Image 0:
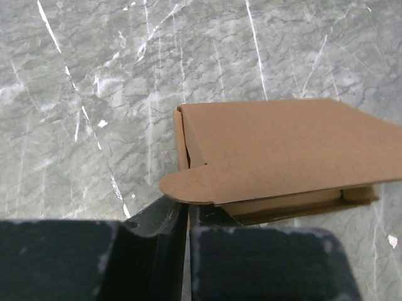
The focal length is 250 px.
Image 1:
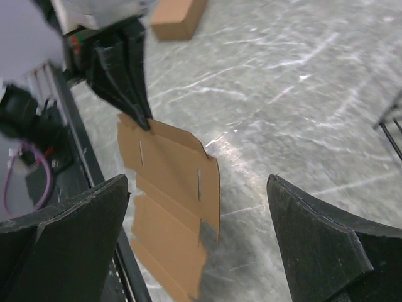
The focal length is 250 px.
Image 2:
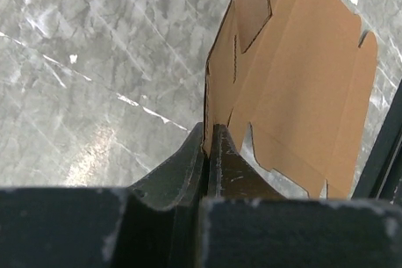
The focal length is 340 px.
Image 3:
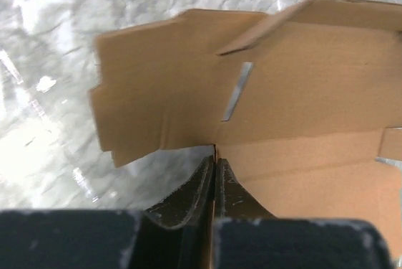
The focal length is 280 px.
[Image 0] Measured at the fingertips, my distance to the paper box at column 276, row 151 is 2.2 inches.
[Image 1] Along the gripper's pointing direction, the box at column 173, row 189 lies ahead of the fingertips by 3.0 inches.
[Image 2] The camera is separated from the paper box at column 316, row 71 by 11.1 inches.
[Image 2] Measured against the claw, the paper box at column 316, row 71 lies right.
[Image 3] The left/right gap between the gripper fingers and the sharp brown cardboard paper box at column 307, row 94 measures 1.7 inches to the right.
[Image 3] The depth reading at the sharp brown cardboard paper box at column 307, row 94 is 5.2 inches.
